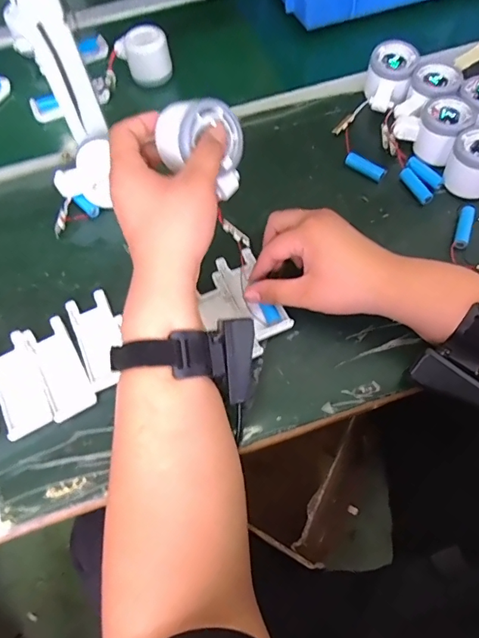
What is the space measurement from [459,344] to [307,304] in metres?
0.133

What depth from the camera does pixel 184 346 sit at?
12.96 inches

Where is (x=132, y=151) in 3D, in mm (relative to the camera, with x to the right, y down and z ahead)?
(-82, -129, 365)

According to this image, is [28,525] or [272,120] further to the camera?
[272,120]

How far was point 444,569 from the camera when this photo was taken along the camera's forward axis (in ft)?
1.216

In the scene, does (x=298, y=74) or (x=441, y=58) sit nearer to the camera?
(x=441, y=58)

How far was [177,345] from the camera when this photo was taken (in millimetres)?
328

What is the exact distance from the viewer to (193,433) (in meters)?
0.310

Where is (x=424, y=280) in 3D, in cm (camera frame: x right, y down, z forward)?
(15.8, -3.2, 38.1)

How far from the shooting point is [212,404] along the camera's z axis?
339 millimetres

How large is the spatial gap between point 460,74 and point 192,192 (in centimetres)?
40.5

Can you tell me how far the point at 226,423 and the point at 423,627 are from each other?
201 mm

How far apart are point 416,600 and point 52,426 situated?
13.34 inches

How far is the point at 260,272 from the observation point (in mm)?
444

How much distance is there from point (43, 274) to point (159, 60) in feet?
1.161

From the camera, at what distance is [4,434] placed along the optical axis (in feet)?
1.333

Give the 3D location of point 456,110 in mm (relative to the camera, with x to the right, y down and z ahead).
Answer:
(242, -231, 508)

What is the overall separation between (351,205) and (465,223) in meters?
0.124

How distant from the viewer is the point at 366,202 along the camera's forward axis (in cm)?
51.9

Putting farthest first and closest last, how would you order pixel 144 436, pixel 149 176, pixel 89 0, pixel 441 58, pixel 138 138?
pixel 89 0 > pixel 441 58 > pixel 138 138 > pixel 149 176 > pixel 144 436

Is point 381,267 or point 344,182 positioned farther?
point 344,182

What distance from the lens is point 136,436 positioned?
0.315 m

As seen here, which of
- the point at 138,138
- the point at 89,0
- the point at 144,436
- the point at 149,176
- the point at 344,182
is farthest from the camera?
the point at 89,0
